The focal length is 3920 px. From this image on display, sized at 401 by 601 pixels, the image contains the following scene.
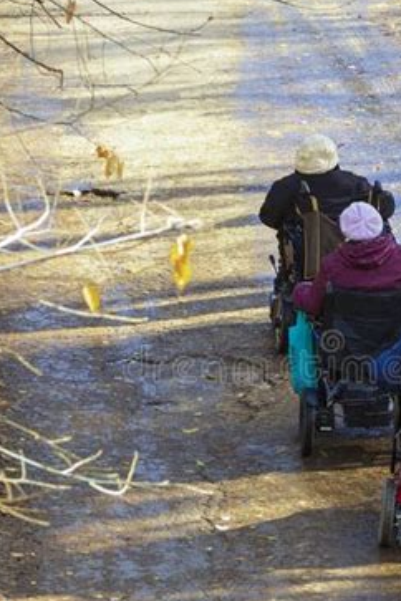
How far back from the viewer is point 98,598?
18.4 meters

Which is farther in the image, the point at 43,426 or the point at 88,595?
the point at 43,426

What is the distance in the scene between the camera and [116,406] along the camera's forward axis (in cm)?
2252

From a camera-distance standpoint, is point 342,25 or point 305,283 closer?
point 305,283

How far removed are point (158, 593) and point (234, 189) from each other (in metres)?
11.4

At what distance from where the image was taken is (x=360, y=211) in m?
20.6

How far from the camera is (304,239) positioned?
2241 cm

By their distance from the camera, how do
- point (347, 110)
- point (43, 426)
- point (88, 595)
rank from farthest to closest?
point (347, 110) > point (43, 426) > point (88, 595)

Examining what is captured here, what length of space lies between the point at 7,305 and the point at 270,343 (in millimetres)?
2085

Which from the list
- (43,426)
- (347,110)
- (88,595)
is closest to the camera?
(88,595)

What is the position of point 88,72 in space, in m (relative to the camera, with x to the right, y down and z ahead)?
(-1.01, -2.07, 35.53)

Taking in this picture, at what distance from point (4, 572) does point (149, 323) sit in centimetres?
604

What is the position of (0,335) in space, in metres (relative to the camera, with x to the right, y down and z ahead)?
(-1.24, 0.22, 24.38)

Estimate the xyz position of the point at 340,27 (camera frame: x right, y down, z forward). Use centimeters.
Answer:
(136, -266, 3812)

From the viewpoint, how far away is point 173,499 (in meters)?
20.4

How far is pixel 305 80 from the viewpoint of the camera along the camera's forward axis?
1375 inches

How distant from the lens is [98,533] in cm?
1965

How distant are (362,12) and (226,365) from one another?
1595 cm

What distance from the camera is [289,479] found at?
20812mm

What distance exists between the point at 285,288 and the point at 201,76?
12.1 metres

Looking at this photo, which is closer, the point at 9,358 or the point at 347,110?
the point at 9,358

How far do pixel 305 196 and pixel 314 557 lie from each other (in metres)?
3.85

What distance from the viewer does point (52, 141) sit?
3194 centimetres
